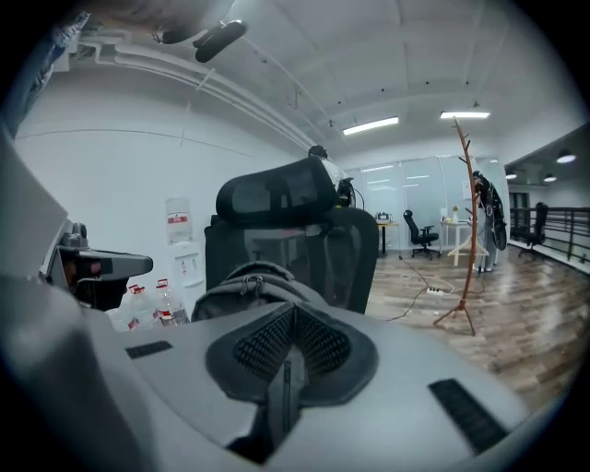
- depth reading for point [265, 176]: 0.4 m
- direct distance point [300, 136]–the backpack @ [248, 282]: 3.1 m
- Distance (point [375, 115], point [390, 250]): 3.4 m
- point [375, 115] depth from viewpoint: 2.5 m
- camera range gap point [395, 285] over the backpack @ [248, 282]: 1.3 m
